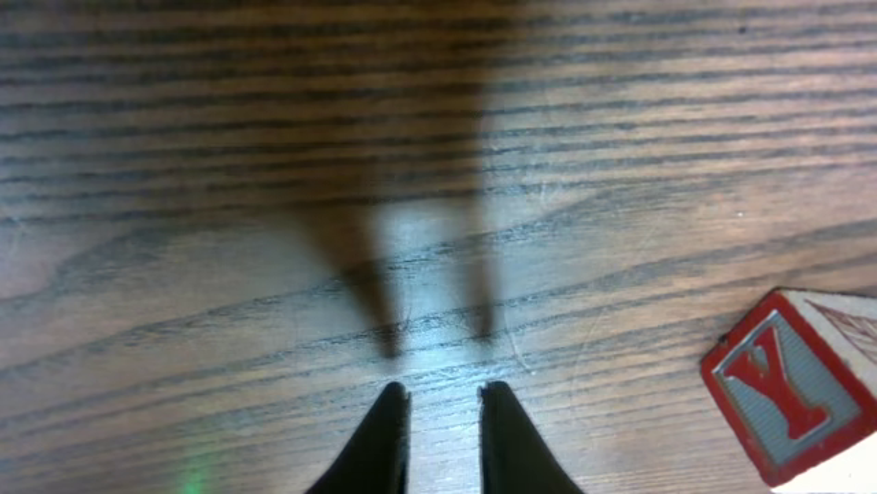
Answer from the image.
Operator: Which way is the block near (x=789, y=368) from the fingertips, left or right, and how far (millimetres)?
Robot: Something like 69 millimetres to the right.
